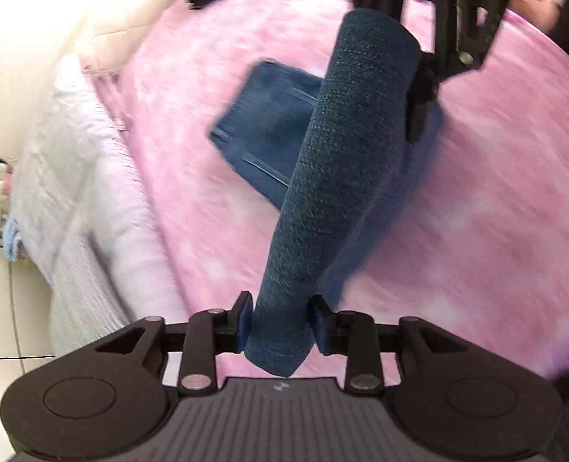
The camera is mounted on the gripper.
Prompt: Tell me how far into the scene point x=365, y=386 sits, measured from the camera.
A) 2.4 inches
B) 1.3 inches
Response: A)

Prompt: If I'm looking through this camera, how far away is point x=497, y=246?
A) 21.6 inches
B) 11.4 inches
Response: B)

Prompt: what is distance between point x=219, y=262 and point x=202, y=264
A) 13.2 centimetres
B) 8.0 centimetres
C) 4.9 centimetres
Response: C)

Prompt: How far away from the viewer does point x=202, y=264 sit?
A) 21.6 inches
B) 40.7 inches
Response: A)

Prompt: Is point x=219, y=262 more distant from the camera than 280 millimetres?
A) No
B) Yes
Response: B)

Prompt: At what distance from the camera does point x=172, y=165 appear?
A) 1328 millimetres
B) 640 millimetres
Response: B)

